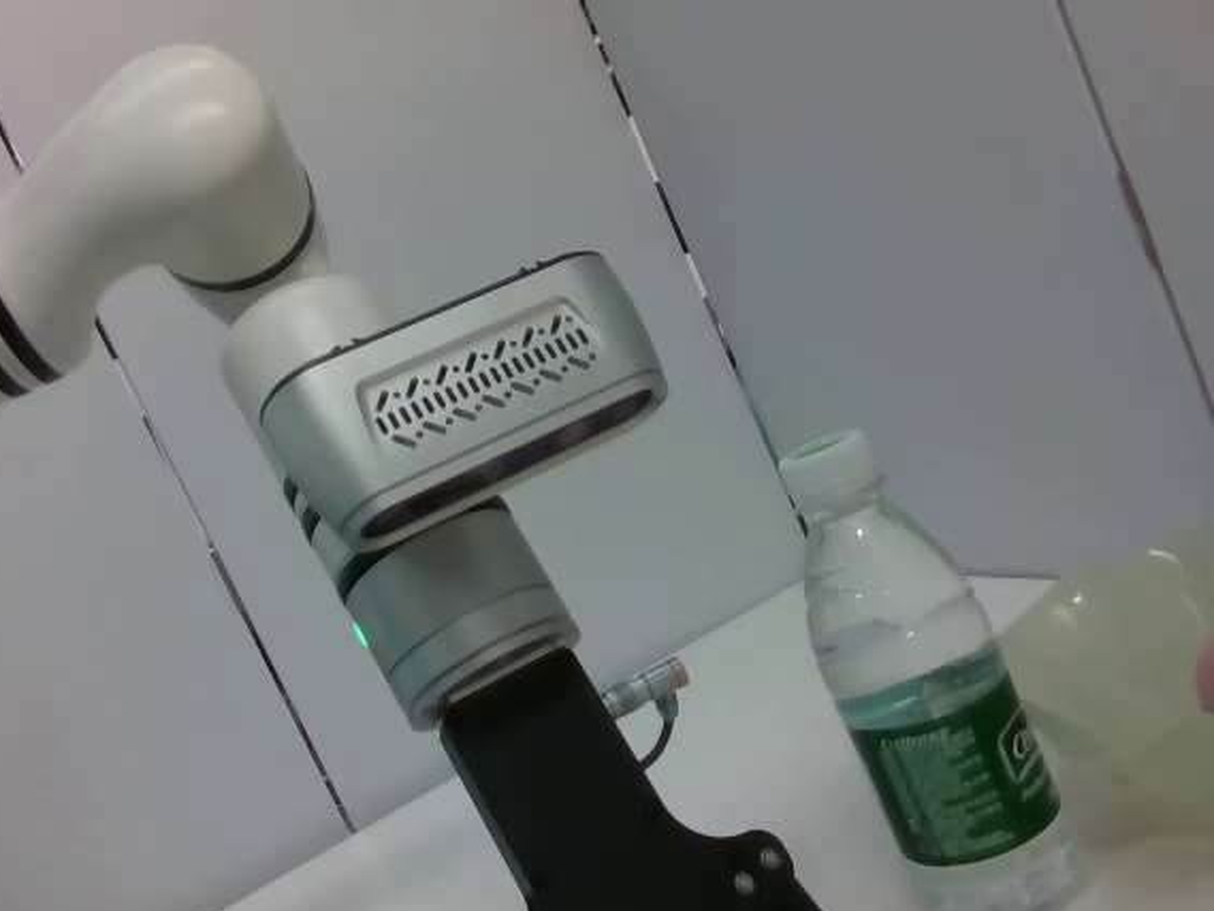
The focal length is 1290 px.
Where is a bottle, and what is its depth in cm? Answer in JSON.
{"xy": [937, 734], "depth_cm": 43.5}
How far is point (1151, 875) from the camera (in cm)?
44.3
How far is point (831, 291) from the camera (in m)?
0.832
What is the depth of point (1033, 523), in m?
0.758
